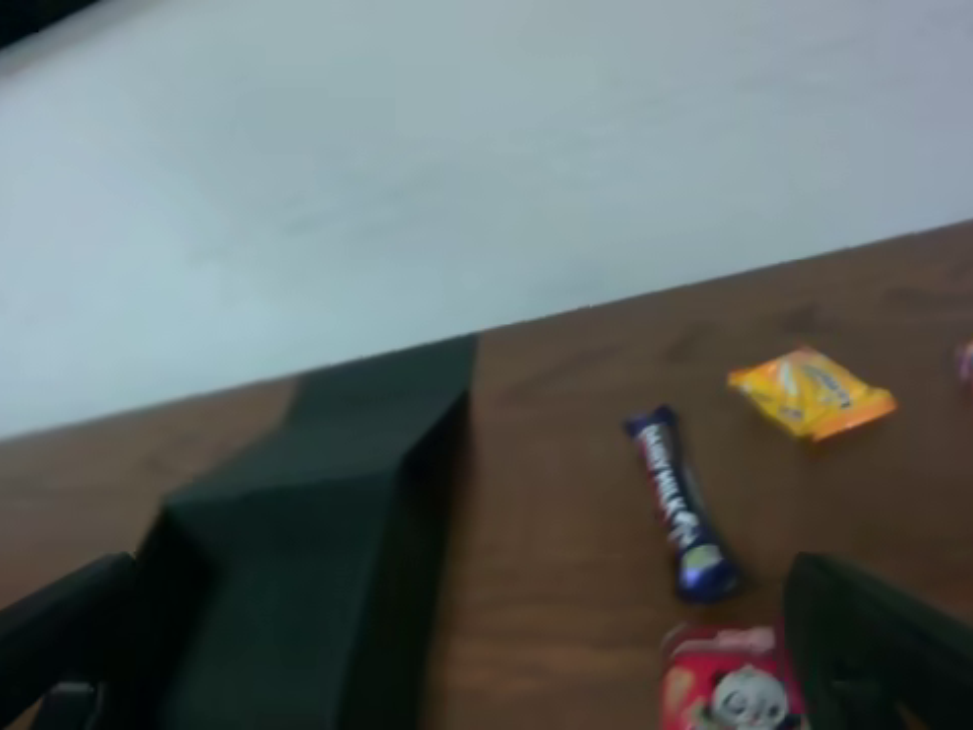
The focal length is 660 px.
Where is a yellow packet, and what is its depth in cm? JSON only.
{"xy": [799, 388], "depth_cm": 41.6}
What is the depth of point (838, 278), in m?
0.516
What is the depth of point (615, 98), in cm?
51.8
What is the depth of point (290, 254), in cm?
65.6
